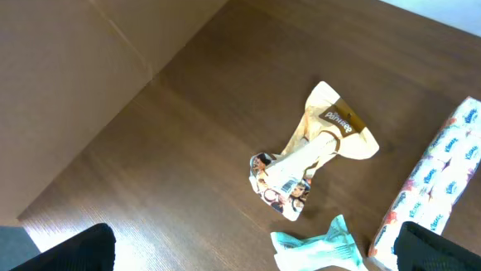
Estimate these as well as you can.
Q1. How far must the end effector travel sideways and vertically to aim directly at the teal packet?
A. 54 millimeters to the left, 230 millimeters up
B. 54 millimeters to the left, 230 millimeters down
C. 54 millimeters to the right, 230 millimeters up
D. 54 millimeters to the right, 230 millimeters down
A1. D

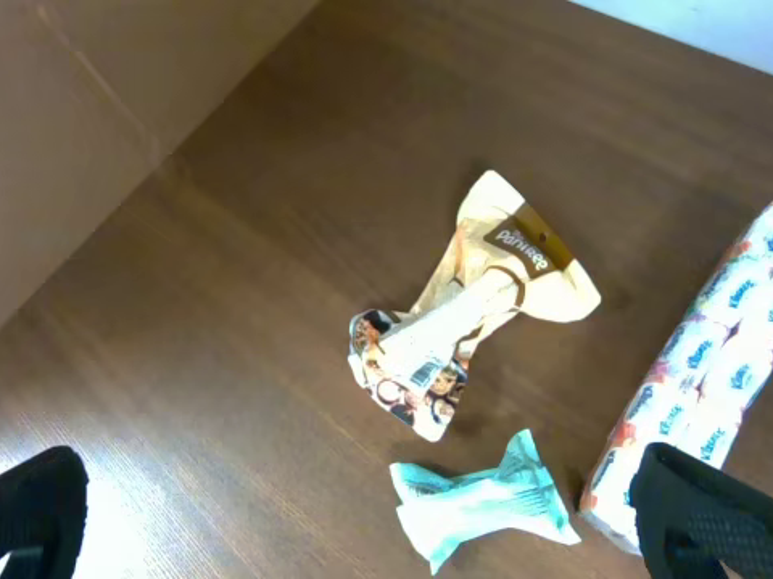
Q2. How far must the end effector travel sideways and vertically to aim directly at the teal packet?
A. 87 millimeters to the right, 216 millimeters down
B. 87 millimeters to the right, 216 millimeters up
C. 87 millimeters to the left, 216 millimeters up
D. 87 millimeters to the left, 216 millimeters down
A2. A

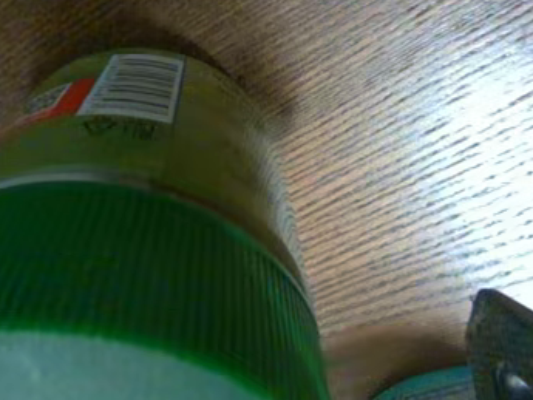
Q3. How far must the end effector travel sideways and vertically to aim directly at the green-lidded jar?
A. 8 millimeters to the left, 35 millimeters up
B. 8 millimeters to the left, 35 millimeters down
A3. A

